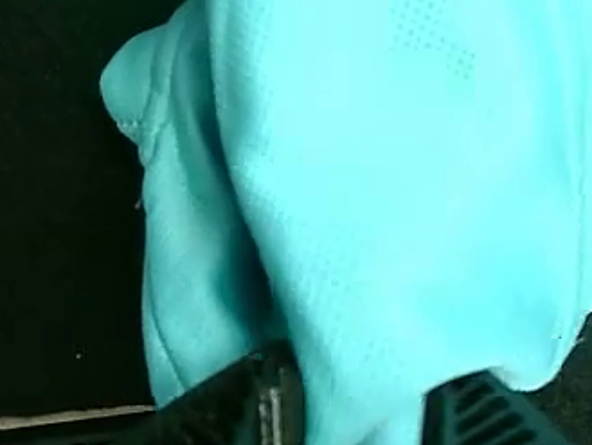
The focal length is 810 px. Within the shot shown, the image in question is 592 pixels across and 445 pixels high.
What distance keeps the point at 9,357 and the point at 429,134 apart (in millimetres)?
149

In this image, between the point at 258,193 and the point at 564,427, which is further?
the point at 564,427

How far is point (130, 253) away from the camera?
0.674 ft

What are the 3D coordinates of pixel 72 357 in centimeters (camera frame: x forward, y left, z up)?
(22.0, 5.9, -3.6)

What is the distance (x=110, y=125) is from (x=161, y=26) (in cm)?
3.4

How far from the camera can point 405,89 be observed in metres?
0.117

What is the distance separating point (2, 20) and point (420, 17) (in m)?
0.107

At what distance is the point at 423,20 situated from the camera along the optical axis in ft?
0.377

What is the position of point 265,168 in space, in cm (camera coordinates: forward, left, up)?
(11.5, 0.4, 0.8)

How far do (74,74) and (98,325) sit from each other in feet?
0.216

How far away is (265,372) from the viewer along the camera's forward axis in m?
0.123

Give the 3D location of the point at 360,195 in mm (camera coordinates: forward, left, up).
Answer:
(117, -9, 4)

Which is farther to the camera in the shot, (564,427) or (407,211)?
(564,427)

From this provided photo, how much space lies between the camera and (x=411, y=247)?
119 millimetres

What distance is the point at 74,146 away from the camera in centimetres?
19.4

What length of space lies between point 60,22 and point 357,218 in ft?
0.322

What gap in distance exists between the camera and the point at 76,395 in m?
0.224

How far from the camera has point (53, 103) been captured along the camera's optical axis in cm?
19.0

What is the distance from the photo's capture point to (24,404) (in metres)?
0.227
